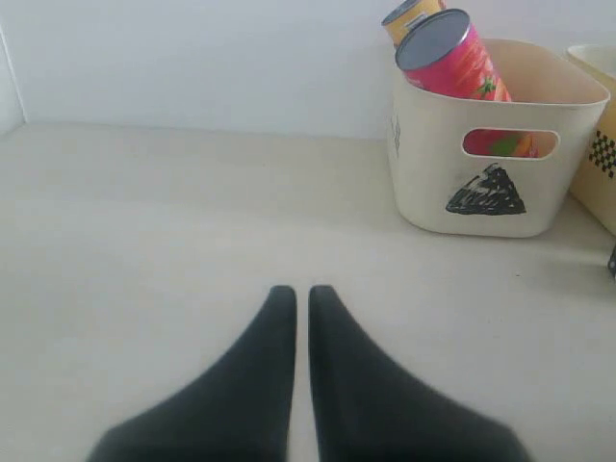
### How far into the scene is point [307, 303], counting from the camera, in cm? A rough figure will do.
About 10 cm

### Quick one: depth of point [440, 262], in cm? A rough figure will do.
About 43 cm

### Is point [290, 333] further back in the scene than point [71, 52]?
No

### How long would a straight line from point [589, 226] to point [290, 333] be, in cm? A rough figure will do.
About 49 cm

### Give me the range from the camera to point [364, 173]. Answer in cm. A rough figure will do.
About 57 cm

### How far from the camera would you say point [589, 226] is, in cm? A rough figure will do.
About 49 cm

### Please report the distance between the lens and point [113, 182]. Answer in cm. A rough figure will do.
About 53 cm

